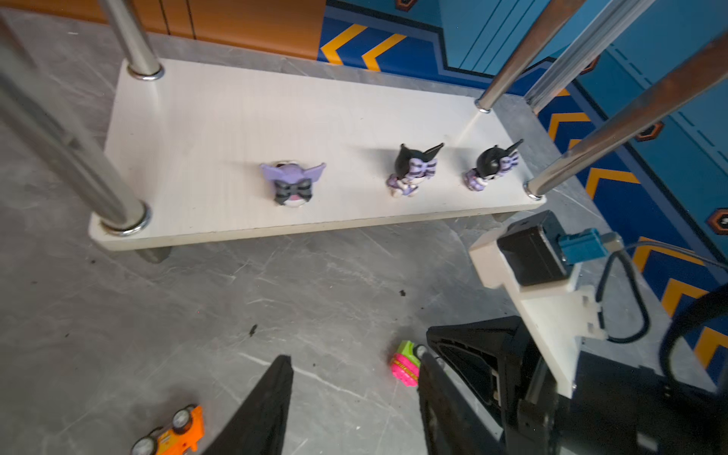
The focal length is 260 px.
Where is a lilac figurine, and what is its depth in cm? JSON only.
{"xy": [292, 179], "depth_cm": 20.6}
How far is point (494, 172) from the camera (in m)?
0.286
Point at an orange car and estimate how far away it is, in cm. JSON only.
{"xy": [170, 440], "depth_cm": 17.4}
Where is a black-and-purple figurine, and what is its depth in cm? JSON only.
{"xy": [415, 165], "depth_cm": 24.0}
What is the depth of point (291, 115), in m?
0.289
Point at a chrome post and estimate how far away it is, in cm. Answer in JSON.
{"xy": [532, 48], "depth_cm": 34.7}
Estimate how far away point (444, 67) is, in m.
0.567
